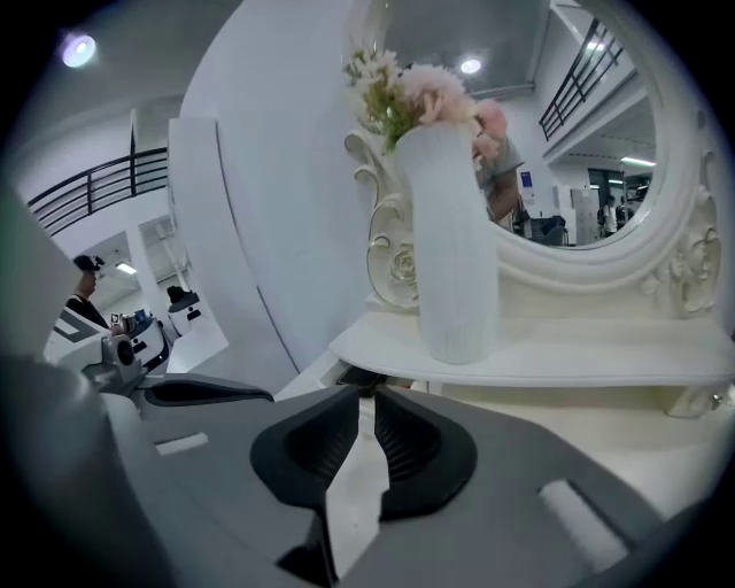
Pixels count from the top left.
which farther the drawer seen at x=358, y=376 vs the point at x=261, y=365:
The point at x=261, y=365
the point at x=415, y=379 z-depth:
18.9cm
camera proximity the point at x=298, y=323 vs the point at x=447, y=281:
The point at x=447, y=281
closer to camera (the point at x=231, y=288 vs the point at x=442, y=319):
The point at x=442, y=319
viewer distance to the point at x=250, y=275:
74.0cm
